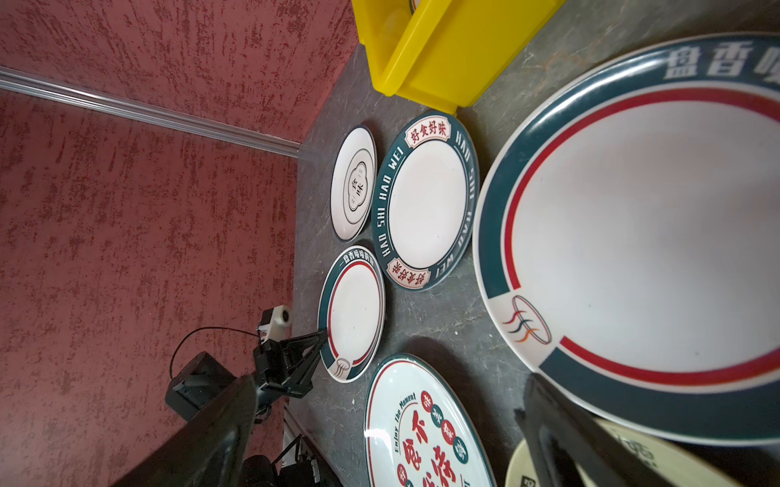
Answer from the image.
Please identify whether the cream-yellow plate @ <664, 457> or the matching green-rimmed plate @ <350, 315> is farther from the gripper's fingertips.
The matching green-rimmed plate.
Tell me whether the pale plate @ <627, 227> is left or right of the matching green-rimmed plate @ <350, 315> in the image.
Right.
Which vertical direction, in this photo, should the gripper move to put distance between itself and the pale plate @ <627, 227>?
Down.
Does moving the matching green-rimmed plate @ <350, 315> to where the pale plate @ <627, 227> is mean moving it farther from the camera or closer to the camera?
Closer.
